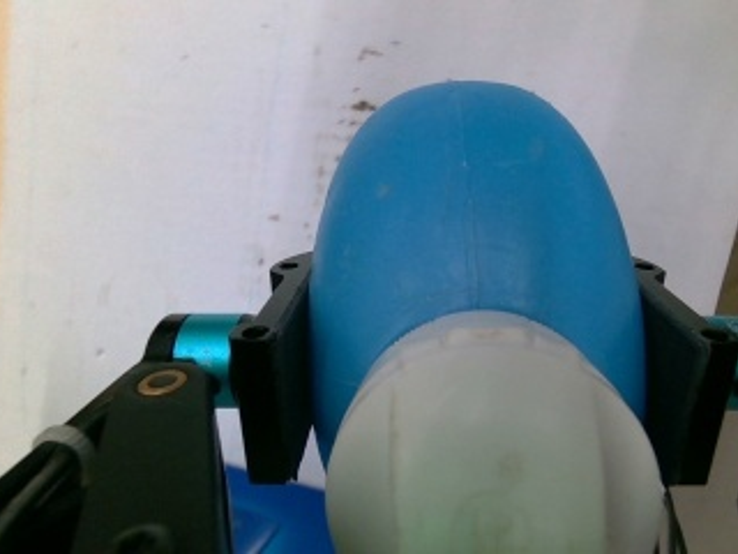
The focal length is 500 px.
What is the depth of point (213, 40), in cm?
33.0
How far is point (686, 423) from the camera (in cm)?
7.8
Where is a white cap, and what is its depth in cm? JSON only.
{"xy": [494, 458], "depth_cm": 5.5}
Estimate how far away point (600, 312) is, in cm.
8.1
